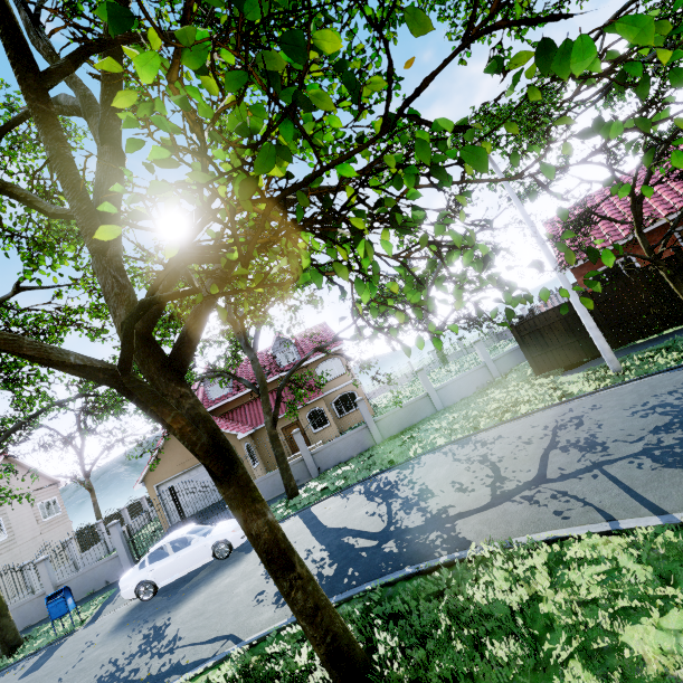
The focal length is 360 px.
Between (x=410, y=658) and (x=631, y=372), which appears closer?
(x=410, y=658)

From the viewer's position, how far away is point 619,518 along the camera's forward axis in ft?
18.0

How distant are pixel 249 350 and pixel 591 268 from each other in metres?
17.7

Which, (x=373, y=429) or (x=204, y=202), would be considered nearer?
(x=204, y=202)

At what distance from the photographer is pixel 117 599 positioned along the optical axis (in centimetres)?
1385

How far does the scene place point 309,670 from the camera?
5.52 m

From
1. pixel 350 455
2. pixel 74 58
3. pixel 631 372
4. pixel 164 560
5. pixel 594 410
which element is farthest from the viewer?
pixel 350 455

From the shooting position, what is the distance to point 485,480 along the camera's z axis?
8.80m

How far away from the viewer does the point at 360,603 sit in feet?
21.4

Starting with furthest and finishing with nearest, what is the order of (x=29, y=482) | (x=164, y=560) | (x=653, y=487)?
1. (x=29, y=482)
2. (x=164, y=560)
3. (x=653, y=487)

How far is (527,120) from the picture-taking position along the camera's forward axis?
38.7 feet

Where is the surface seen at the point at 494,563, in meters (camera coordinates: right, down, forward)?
(2.38, 3.47, 5.66)

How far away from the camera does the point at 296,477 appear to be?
1818cm

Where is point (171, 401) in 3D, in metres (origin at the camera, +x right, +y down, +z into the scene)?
(-2.24, 0.79, 4.70)

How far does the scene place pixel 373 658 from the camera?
5129 millimetres

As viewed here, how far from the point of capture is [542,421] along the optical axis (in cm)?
1075

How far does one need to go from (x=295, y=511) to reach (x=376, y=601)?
8.45 m

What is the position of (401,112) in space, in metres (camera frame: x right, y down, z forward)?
(0.25, -0.97, 1.50)

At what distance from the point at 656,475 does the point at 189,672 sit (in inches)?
361

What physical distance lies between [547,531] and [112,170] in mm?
8684

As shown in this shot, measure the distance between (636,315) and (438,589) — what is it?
1305 centimetres

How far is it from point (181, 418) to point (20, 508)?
3040cm

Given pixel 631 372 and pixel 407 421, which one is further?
pixel 407 421
